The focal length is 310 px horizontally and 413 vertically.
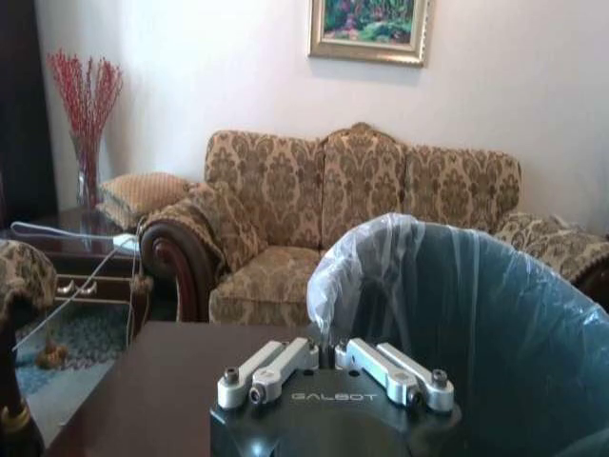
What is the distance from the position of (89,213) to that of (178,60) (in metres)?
0.976

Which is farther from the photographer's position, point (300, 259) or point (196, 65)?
point (196, 65)

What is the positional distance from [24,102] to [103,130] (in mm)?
427

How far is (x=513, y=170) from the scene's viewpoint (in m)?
2.028

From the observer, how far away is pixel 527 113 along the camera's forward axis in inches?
89.67

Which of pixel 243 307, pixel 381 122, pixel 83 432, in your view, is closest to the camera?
pixel 83 432

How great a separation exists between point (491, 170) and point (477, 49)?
70.4cm

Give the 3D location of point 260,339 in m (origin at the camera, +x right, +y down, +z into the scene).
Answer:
(-0.157, 0.274, 1.017)

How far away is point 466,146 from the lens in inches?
90.71

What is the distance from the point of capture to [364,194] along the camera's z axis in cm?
201.3

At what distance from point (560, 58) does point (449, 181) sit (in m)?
1.158

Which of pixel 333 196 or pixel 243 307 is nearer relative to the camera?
pixel 243 307

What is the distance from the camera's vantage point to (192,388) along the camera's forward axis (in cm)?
78.3

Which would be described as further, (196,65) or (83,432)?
(196,65)

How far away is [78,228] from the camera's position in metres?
1.789

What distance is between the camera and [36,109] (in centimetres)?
208.0

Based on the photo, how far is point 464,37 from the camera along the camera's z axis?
219.2 centimetres

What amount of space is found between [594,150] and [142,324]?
3.213m

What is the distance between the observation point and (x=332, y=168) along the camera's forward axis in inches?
79.65

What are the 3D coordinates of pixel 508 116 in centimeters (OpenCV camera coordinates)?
(148.7, -61.8, 227.8)

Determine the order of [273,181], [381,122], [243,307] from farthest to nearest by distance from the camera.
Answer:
[381,122] > [273,181] > [243,307]

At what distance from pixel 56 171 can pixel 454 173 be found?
280.9 cm

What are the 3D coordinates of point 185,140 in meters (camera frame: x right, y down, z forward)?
(-0.893, -0.478, 2.247)
